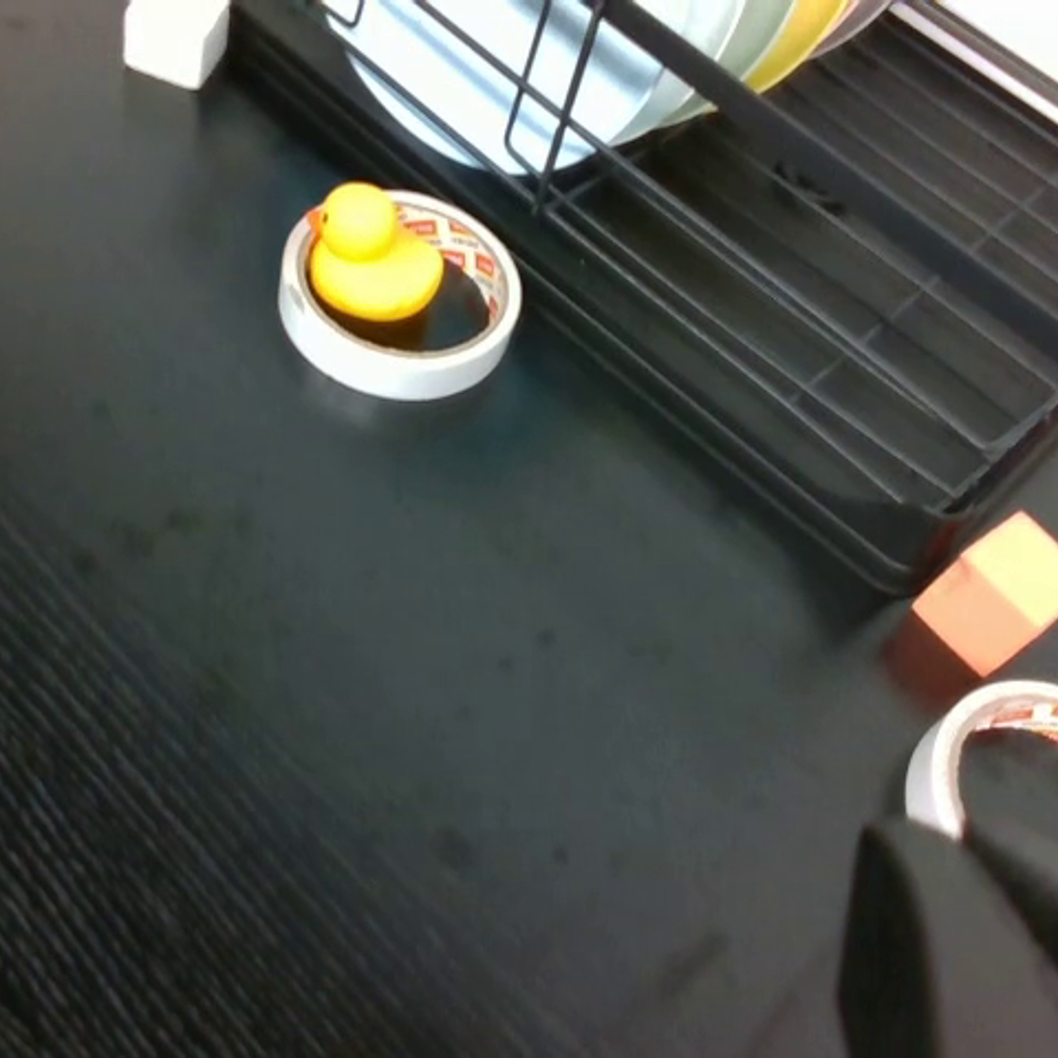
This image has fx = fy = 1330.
With the rack at 858,274 as the reference, the yellow duck lies to the left in the picture.
The rack at 858,274 is the target; the vertical direction the plate at 408,42 needs to travel in the image is down.
Compared with the tape roll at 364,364, the white charger block at 173,38 sits to the left in the photo.
